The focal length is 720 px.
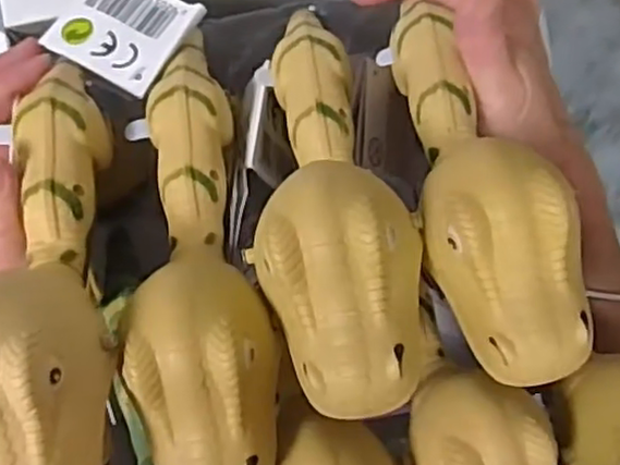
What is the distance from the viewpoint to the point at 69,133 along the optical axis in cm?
25.7

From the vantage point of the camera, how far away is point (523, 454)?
0.21 m

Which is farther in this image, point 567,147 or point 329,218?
point 567,147

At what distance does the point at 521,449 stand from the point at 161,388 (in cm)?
10.9

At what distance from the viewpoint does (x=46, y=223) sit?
24.5 centimetres

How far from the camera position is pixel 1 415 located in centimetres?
17.6

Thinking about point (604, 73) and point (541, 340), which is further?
point (604, 73)

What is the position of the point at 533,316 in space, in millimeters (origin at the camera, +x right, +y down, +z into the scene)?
(64, 24, 203)

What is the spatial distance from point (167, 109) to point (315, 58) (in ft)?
0.20

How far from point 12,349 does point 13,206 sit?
0.09 meters

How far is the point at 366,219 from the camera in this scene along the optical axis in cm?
19.0

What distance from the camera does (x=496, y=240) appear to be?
200mm

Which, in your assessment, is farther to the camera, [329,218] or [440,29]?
[440,29]

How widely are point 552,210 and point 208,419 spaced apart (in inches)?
4.45

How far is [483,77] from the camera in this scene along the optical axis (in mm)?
276

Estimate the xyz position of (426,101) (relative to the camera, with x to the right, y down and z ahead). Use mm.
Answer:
(44, -49, 272)

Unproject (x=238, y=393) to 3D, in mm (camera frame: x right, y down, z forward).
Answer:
(-20, 45, 201)

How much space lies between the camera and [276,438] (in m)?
0.22

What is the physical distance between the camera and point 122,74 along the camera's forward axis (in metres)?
0.29

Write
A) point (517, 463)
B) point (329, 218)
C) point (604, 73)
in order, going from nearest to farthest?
point (329, 218) < point (517, 463) < point (604, 73)

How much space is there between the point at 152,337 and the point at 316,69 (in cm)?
12.9

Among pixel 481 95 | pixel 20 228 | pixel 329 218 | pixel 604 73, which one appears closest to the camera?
pixel 329 218
